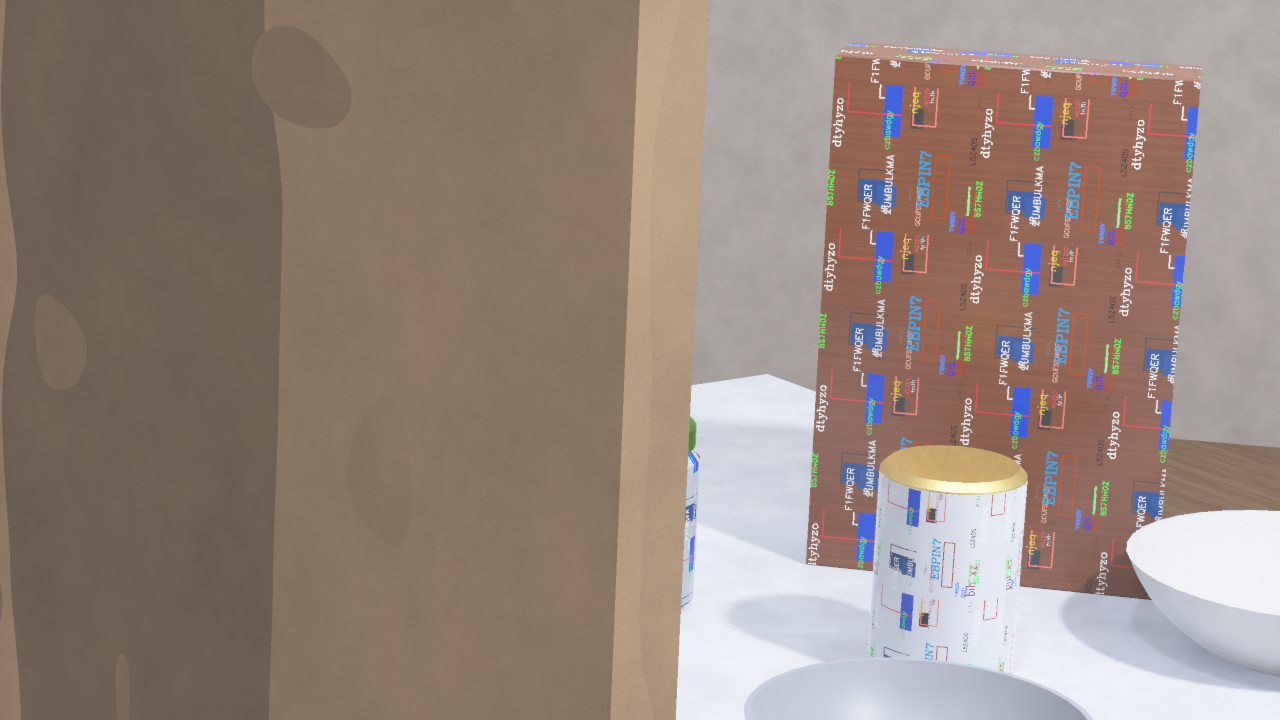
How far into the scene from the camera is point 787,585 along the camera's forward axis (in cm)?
160.1

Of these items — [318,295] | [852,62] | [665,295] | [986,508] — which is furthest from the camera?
[852,62]

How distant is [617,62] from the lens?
2.194 feet

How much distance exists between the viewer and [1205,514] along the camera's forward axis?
159.6 cm

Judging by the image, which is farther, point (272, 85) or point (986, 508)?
point (986, 508)

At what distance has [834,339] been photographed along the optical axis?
160.3cm

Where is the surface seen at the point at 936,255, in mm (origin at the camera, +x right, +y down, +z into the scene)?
(161, -57, 1580)

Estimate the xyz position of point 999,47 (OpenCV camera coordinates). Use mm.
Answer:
(529, -460, 4273)

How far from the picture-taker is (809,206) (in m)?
4.380

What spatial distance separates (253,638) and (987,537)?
2.113ft

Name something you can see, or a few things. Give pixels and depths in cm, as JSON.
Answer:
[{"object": "can", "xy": [947, 556], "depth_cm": 142.7}]

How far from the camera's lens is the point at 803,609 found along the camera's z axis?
5.129 feet

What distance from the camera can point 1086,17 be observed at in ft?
13.910

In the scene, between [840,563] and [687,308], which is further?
[840,563]

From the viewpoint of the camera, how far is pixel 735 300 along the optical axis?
4.435 m

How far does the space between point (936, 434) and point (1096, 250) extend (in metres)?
0.136

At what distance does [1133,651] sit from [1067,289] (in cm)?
19.9

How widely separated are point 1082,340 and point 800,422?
380 millimetres
